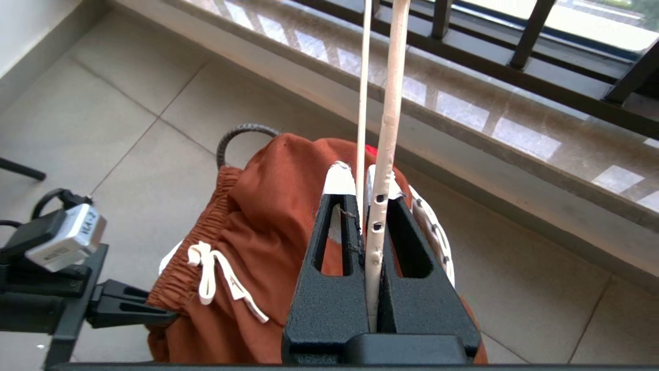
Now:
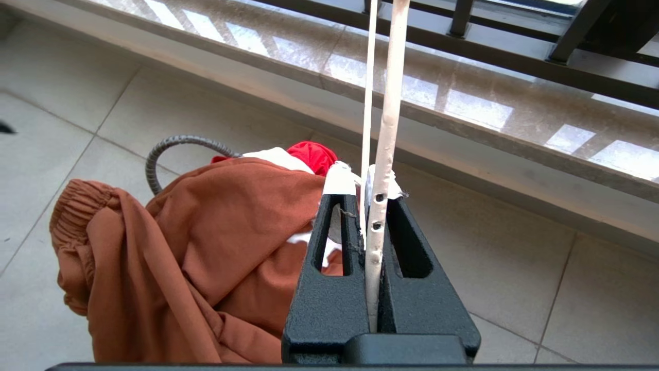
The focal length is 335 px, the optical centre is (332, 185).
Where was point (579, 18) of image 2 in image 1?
[640, 65]
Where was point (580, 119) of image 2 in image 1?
[630, 160]
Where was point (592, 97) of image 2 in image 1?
[645, 141]
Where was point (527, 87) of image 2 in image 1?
[579, 124]
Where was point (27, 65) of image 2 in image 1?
[110, 49]
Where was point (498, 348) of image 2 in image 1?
out of view
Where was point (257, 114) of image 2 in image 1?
[309, 118]
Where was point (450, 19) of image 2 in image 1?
[512, 52]
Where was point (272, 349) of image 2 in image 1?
hidden
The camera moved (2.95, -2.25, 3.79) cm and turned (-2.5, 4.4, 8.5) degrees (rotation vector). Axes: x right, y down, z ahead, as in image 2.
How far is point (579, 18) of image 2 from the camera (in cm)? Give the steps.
Same point in image 1: (640, 65)
Lens distortion: small
Corrected for the turn = (640, 65) rotated by (2.5, -4.4, -8.5) degrees = (580, 16)
Disparity in y = 16 − 18 = -2 px, too small to triangulate
Depth by eye ≈ 34.7 cm
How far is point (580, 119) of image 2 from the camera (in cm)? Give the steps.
Same point in image 1: (630, 160)
Lens distortion: small
Corrected for the turn = (630, 160) rotated by (2.5, -4.4, -8.5) degrees = (581, 108)
Disparity in y = 108 − 119 = -11 px
Pixels from centre = 108 − 185 = -77 px
Depth = (focal length × move down − pixels from centre × move ahead) / disparity = (335 × (-2.25) − (-77) × 3.79) / (-11) = (-753.75 − (-291.83)) / (-11) = -461.92 / (-11) = 42.0 cm
